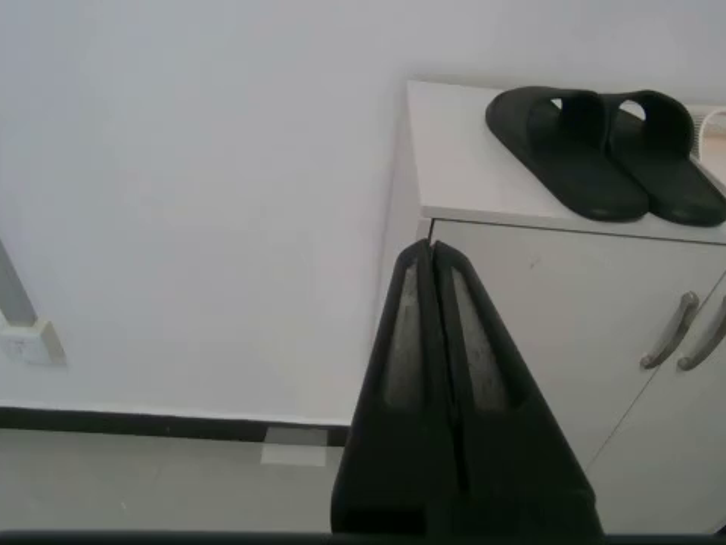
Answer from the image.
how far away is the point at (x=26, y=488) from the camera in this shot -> 75.0 cm
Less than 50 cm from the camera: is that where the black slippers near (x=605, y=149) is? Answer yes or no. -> yes
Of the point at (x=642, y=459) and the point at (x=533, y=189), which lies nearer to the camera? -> the point at (x=533, y=189)
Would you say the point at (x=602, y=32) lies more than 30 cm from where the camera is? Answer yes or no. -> yes
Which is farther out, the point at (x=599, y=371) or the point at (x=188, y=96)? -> the point at (x=188, y=96)
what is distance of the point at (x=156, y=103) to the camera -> 49.3 cm
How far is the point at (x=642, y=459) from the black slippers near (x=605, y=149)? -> 31.2 cm
